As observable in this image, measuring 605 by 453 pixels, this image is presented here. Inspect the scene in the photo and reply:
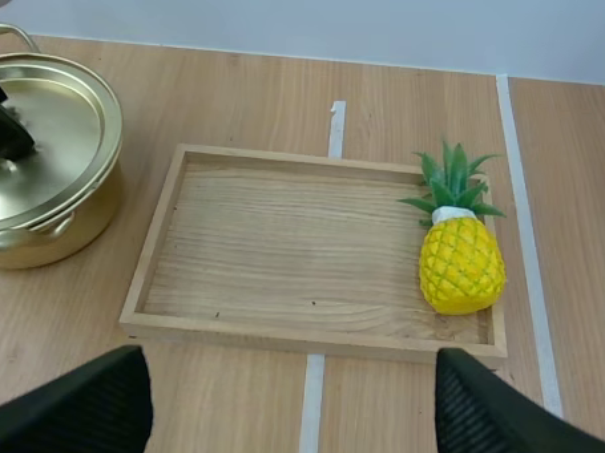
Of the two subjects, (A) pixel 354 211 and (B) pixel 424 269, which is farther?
(A) pixel 354 211

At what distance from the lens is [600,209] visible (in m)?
0.42

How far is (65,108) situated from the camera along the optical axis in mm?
397

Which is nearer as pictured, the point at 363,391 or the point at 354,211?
the point at 363,391

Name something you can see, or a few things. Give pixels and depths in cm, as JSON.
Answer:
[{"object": "yellow pineapple", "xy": [459, 258], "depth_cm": 32.8}, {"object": "wooden tray", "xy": [267, 330], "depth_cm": 35.0}]

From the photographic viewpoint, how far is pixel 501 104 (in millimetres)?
494

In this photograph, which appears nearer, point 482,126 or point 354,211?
point 354,211

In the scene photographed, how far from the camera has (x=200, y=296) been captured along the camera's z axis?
0.38 metres

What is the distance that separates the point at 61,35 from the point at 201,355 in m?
0.38

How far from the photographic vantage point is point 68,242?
38.7 centimetres

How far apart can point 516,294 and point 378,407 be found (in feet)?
0.46

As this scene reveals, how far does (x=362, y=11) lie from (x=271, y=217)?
221 mm

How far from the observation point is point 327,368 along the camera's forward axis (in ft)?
1.17

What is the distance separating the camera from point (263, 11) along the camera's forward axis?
49.4cm

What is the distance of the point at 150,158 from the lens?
0.46 meters

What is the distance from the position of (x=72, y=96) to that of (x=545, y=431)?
1.361 feet

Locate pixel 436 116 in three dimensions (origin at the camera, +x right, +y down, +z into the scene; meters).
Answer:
(0.129, -0.106, 0.486)

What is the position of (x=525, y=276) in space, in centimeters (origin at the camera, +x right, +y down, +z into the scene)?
(17.6, 4.0, 39.1)
